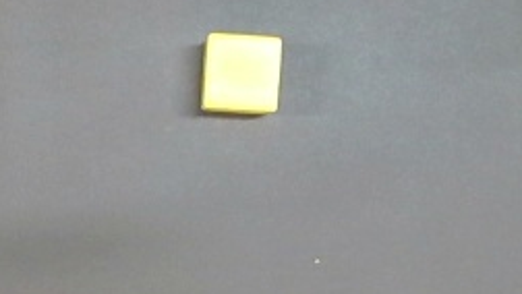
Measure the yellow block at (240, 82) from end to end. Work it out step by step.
Actual span ≈ 5.1 cm
Endpoints: (239, 112), (244, 33)
Span in pixels = √((244 − 239)² + (112 − 33)²) = 79 px
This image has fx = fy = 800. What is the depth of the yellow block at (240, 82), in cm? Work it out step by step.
Depth = focal length × actual span ÷ span in pixels = 800 × 5.1 ÷ 79 = 51.6 cm
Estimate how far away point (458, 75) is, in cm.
57.5
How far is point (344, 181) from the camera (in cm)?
58.8
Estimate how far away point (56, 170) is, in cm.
58.8
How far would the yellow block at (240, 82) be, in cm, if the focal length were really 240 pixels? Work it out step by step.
Depth = focal length × actual span ÷ span in pixels = 240 × 5.1 ÷ 79 = 15.5 cm
